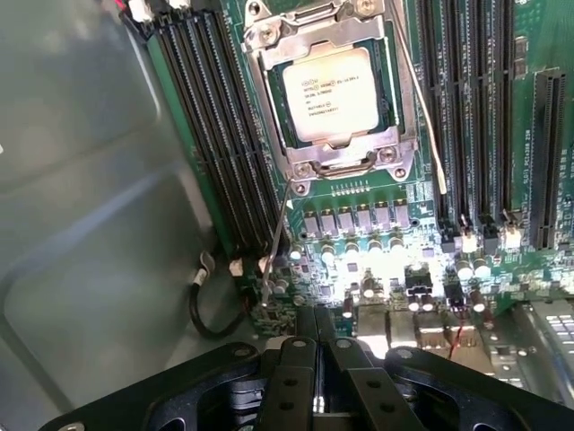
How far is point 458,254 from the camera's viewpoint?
0.21 m

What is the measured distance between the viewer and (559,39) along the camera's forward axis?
0.15m

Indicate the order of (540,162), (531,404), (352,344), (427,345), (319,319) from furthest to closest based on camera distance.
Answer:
(427,345) → (540,162) → (319,319) → (352,344) → (531,404)

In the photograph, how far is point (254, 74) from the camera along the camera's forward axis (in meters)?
0.18

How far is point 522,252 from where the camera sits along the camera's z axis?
0.656 ft

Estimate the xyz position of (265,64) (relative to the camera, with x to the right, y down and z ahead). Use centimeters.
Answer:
(-1.1, -7.7, 17.3)

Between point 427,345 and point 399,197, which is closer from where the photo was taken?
point 399,197

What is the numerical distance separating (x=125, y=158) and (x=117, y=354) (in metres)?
0.09

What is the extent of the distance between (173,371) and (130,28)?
0.17 m

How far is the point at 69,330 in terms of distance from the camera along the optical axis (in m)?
0.13

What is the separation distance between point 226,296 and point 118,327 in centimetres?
9.3

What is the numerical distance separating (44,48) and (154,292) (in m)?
0.12

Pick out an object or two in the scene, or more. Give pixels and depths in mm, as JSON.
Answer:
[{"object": "cpu", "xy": [334, 92], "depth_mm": 173}]

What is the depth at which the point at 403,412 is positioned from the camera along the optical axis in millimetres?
72

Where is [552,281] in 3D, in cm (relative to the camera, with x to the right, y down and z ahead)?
(15.6, 3.6, 20.4)

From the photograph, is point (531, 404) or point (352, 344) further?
point (352, 344)

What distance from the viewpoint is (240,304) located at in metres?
0.26

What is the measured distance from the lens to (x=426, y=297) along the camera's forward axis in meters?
0.22
